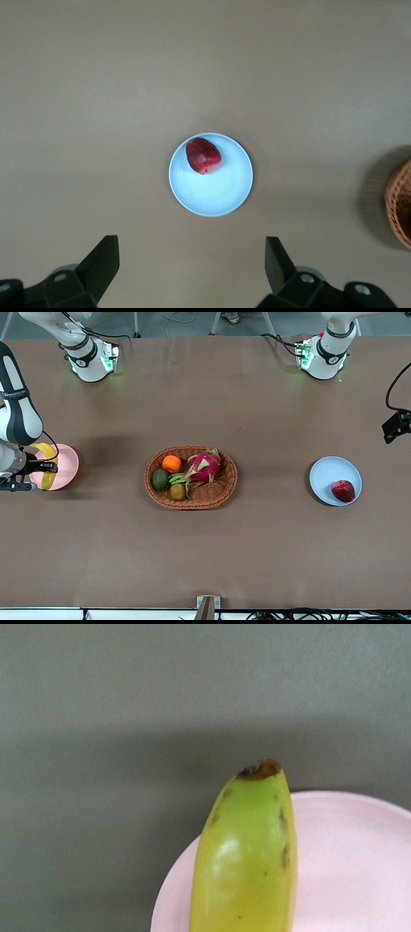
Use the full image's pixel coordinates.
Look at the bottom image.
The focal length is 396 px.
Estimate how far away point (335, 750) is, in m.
0.22
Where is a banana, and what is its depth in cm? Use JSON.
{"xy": [242, 880], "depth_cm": 12.6}
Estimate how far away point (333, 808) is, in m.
0.22
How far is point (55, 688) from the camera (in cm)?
21.9
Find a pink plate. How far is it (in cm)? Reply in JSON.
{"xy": [385, 902], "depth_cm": 23.7}
